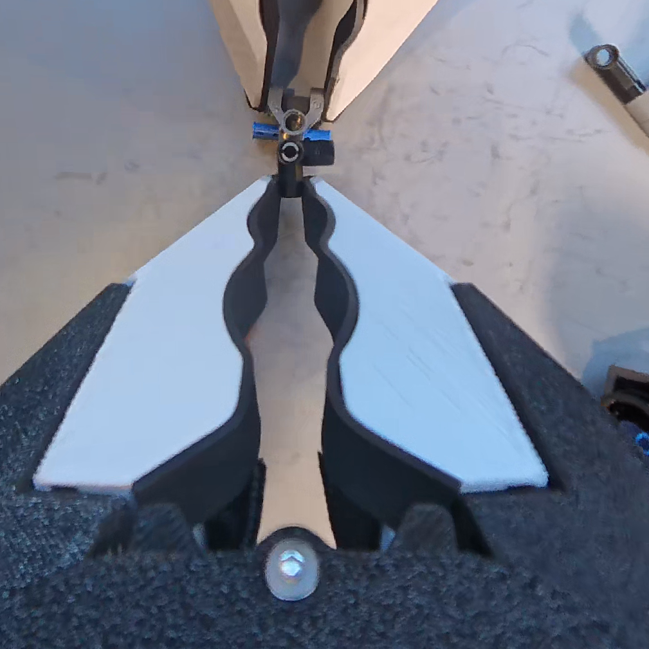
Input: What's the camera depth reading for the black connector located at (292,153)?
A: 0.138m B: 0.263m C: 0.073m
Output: A
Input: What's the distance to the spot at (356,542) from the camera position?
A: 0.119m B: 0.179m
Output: B
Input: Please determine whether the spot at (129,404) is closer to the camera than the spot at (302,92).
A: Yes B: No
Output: A
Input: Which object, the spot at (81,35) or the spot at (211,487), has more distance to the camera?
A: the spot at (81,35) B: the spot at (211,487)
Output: A
